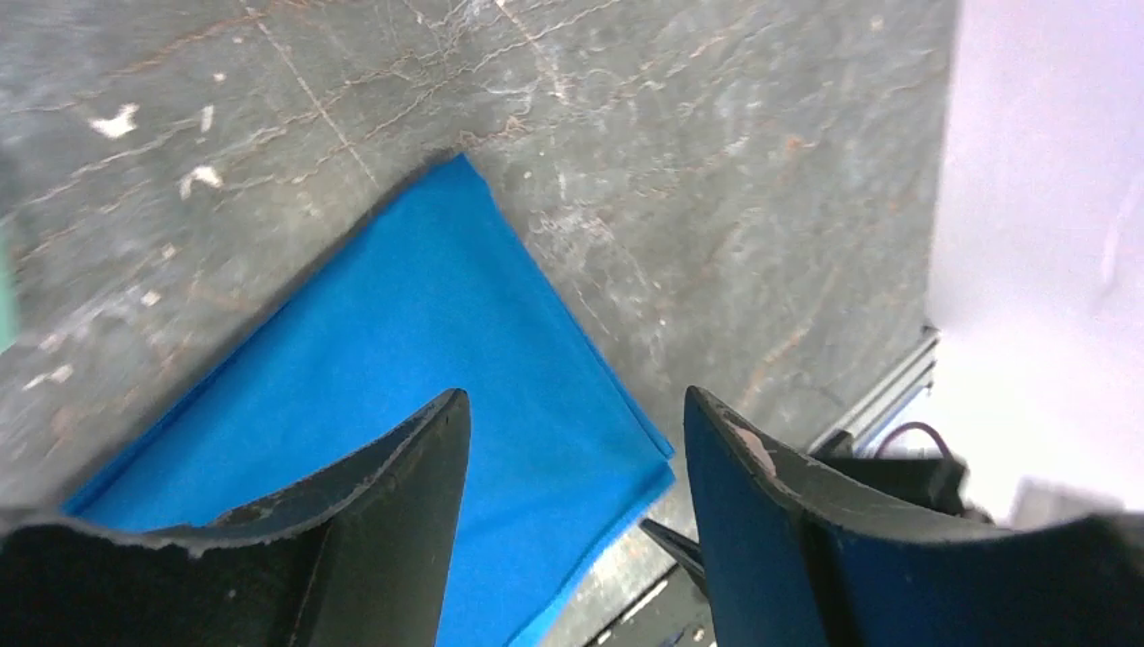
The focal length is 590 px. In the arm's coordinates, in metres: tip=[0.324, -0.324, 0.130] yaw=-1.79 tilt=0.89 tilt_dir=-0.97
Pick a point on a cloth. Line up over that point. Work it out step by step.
Cloth: at (431, 313)
Where the gripper would land: (398, 315)
Offset right in the picture ≈ 0.015 m
Offset up in the picture ≈ -0.002 m
Picture right, in the arm's axes = (cos(yaw), sin(yaw)) = (cos(-1.79), sin(-1.79)) = (-0.217, -0.976)
Picture up, in the arm's axes = (-sin(yaw), cos(yaw)) = (0.976, -0.217)
Move = offset right × picture right + offset up × picture up = 0.015 × (-0.217, -0.976) + (-0.002) × (0.976, -0.217) = (-0.005, -0.014) m
New position = tip + move = (0.324, -0.324) + (-0.005, -0.014) = (0.319, -0.338) m
Length of the move = √((-0.005)² + (-0.014)²) = 0.015 m
Lined up before moving (within 0.02 m)? 0.015 < 0.02, so yes
